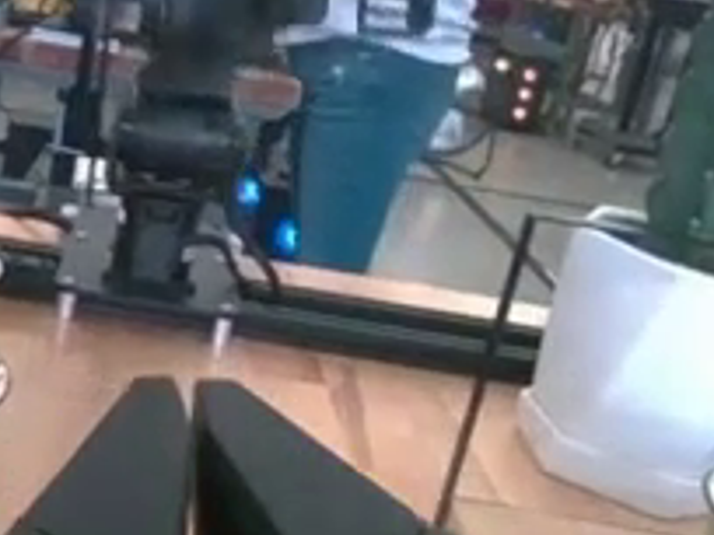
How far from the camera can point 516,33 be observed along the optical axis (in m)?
4.127

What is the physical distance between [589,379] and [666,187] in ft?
0.339

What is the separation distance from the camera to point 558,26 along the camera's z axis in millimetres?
4148

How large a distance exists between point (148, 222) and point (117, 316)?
2.40 inches

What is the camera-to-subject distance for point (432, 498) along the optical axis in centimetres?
57.5

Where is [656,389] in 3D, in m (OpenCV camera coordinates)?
(0.136, 0.058, 0.591)

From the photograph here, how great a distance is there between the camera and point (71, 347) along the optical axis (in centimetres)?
62.1

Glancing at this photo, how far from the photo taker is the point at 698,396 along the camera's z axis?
1.940 ft

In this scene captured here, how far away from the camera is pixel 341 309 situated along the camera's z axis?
73.8cm

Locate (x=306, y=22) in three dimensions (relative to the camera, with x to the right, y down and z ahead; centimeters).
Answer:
(-2.8, -12.6, 59.2)

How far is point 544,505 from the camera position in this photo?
58.5 centimetres

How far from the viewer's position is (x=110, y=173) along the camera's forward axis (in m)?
0.689

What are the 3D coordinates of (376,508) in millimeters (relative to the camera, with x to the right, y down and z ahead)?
(1, 16, 79)

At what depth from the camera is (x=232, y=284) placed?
70.6 cm
